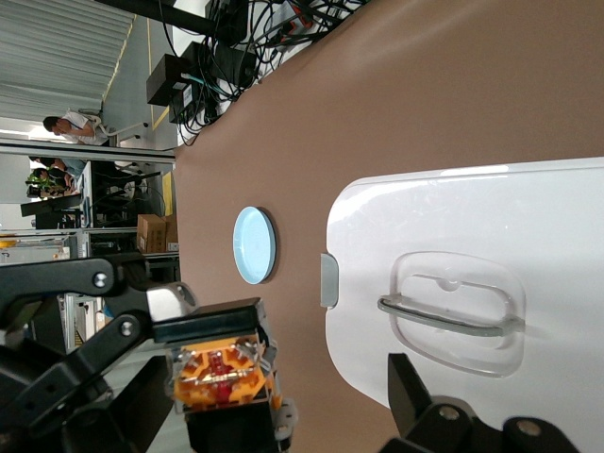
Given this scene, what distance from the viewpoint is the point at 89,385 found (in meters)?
0.142

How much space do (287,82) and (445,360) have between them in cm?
63.9

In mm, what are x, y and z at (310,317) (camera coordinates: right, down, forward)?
(13, 179, 728)

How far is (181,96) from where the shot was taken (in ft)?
3.878

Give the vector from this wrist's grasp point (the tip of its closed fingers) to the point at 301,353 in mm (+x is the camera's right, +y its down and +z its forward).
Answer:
(5, 202, 596)

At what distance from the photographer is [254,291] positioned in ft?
3.010

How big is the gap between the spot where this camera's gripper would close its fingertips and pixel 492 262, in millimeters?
201

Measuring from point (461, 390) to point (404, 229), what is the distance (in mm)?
147

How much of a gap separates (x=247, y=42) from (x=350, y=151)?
43.5cm

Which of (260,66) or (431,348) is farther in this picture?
(260,66)

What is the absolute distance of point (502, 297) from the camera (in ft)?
0.912

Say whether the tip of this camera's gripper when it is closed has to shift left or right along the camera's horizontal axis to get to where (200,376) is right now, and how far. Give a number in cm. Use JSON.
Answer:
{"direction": "left", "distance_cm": 3.0}

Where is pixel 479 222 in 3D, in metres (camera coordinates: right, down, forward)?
(0.141, -0.005, 0.291)

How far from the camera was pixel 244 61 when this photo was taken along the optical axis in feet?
2.901

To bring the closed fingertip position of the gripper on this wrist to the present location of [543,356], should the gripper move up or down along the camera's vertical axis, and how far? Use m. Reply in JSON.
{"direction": "down", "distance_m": 0.031}

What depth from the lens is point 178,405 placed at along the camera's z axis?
0.142m

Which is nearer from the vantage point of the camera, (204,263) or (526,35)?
(526,35)

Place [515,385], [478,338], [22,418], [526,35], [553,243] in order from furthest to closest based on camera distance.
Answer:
[526,35] → [478,338] → [515,385] → [553,243] → [22,418]

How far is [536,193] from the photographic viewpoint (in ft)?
0.841

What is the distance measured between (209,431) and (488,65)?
473mm

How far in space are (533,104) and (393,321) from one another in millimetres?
281

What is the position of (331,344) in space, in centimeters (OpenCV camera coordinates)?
(3.3, 13.9, 43.3)

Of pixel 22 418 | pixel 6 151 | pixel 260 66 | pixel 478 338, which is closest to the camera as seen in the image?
pixel 22 418

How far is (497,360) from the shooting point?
0.282m

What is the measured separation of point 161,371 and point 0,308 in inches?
2.97

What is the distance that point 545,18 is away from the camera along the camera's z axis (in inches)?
15.06
